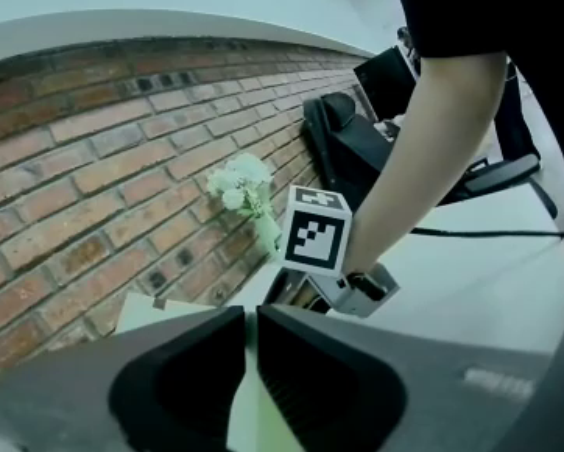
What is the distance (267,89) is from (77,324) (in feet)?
2.946

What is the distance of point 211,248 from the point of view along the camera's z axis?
52.8cm

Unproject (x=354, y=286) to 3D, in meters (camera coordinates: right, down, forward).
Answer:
(0.080, 0.066, 0.260)

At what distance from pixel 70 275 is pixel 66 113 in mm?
312

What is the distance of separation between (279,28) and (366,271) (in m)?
0.937

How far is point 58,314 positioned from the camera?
11.11 inches

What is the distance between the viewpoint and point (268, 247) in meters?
0.592

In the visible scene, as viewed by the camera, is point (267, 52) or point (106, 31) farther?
point (267, 52)

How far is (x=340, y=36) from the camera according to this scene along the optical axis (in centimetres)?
130.5

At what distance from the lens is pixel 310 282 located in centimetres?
24.6

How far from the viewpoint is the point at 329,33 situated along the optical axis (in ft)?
3.729

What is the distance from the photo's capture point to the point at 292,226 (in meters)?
0.226

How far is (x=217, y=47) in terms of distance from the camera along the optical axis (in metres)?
0.631

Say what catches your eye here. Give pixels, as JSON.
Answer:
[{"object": "green sheet", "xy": [268, 451]}]

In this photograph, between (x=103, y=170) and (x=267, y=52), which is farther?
(x=267, y=52)

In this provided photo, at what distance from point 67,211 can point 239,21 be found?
691 millimetres

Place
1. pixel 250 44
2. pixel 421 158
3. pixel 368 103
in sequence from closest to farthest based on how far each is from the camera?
pixel 421 158 → pixel 250 44 → pixel 368 103

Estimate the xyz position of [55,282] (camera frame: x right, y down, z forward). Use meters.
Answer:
(-0.366, 0.110, 0.285)
